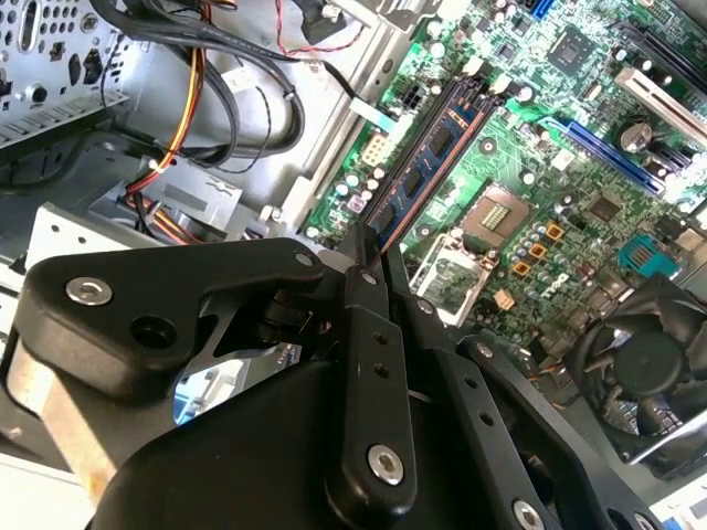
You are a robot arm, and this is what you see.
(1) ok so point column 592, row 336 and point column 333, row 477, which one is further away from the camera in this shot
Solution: point column 592, row 336
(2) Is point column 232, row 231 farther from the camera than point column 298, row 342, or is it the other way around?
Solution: point column 232, row 231
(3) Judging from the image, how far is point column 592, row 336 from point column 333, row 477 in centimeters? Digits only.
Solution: 31.5
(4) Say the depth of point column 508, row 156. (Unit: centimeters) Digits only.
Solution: 30.3
